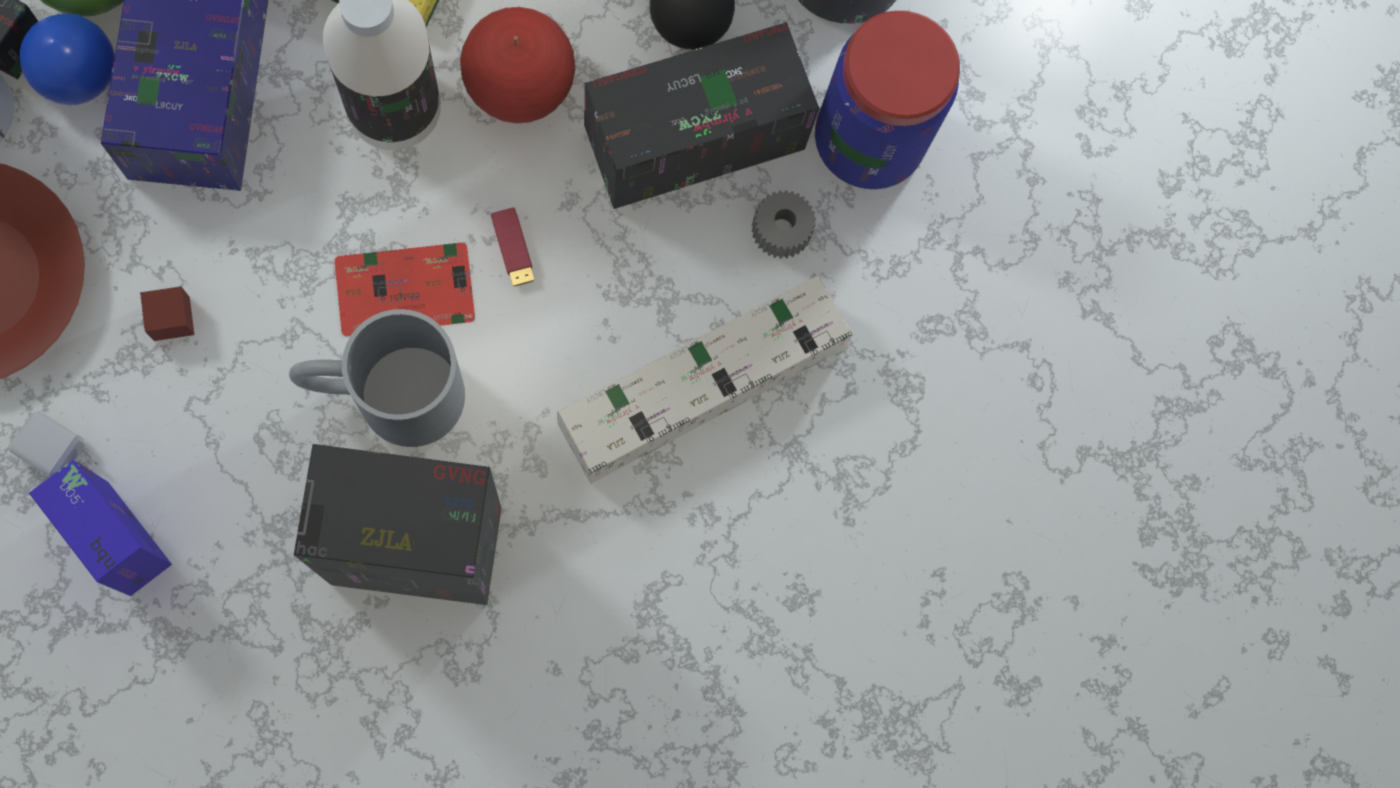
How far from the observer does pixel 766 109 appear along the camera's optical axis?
112.8 centimetres

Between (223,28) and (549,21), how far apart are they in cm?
20.3

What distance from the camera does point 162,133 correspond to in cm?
110.6

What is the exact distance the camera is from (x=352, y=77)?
107.5 centimetres

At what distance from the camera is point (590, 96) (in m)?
1.122

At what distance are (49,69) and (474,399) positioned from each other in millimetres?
335

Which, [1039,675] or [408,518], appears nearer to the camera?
[408,518]

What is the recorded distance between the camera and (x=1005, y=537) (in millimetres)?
1158

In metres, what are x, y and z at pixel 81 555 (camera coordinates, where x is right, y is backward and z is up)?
(-0.356, -1.038, -0.093)

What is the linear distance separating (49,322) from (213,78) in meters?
0.186

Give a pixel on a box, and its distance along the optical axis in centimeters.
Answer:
(699,115), 112.4 centimeters

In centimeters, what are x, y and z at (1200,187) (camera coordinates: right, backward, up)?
(33.8, -121.8, 14.0)

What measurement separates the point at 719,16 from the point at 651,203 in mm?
129

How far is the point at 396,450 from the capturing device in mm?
1144

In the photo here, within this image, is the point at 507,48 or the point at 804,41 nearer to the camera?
the point at 507,48

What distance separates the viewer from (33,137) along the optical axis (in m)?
1.172

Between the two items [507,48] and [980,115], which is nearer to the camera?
[507,48]

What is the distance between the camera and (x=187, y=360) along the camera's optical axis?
3.766ft

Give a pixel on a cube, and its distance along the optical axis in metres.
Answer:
[167,313], 1.127 metres
